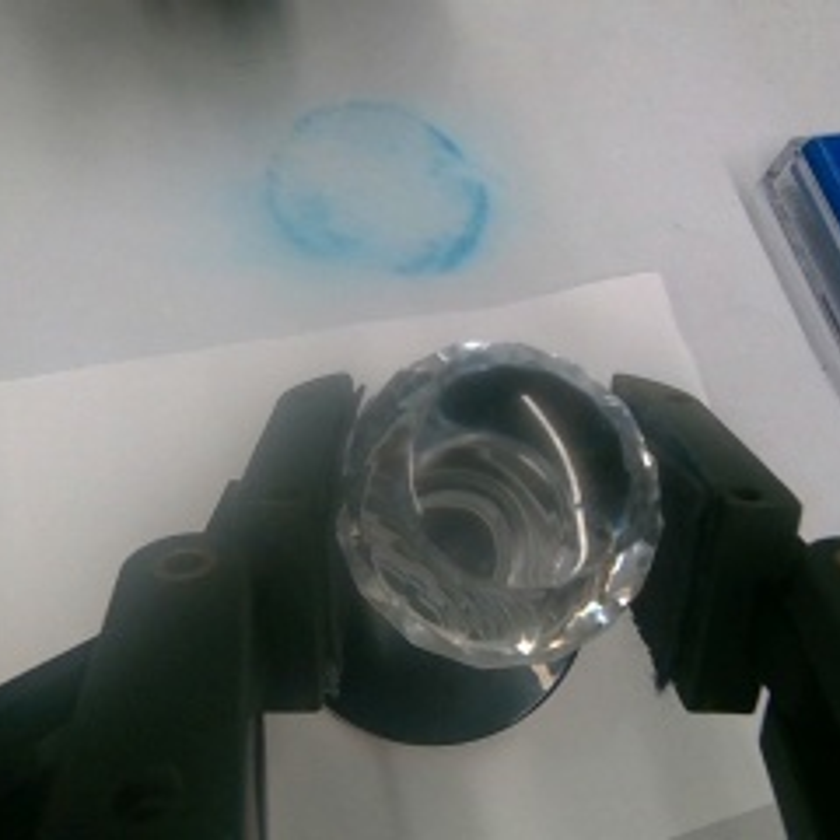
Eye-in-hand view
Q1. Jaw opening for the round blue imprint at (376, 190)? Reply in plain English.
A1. To fit around the round blue imprint at (376, 190), the fingers should spread 48 mm.

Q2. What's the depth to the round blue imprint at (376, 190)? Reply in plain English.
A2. From where the picture was taken, the round blue imprint at (376, 190) is about 167 mm away.

